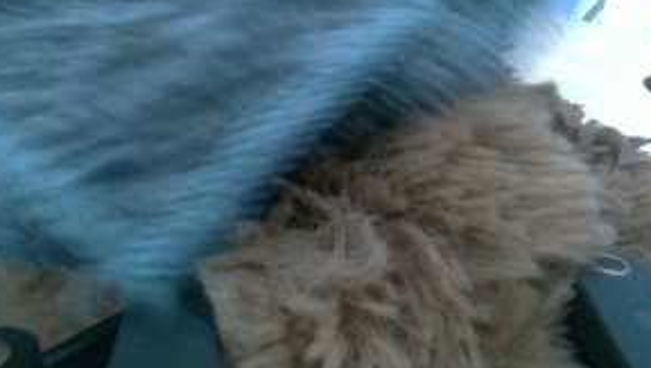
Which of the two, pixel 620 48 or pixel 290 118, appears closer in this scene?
pixel 290 118

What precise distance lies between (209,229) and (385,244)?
25mm

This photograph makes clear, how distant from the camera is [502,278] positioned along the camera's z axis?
0.07 m

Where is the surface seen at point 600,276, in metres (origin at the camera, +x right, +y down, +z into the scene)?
(0.038, 0.013, 0.069)

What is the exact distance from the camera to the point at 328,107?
3.02 inches

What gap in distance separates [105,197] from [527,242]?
0.197 ft

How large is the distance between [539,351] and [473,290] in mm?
11

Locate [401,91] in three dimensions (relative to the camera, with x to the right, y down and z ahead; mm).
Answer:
(13, -16, 82)

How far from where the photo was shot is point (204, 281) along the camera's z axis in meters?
0.07

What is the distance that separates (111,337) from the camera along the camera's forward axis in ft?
0.22

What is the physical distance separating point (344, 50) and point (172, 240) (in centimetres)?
3.8

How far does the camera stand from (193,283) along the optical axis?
0.07 metres

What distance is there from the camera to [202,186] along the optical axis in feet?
0.23

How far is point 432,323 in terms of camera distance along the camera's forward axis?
65 mm

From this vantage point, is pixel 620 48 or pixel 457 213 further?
pixel 620 48

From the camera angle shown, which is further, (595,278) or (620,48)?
(620,48)

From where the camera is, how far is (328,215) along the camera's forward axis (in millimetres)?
74

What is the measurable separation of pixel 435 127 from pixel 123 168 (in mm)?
49

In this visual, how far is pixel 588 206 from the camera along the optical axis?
75mm

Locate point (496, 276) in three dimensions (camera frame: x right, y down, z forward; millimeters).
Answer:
(23, 13, 68)
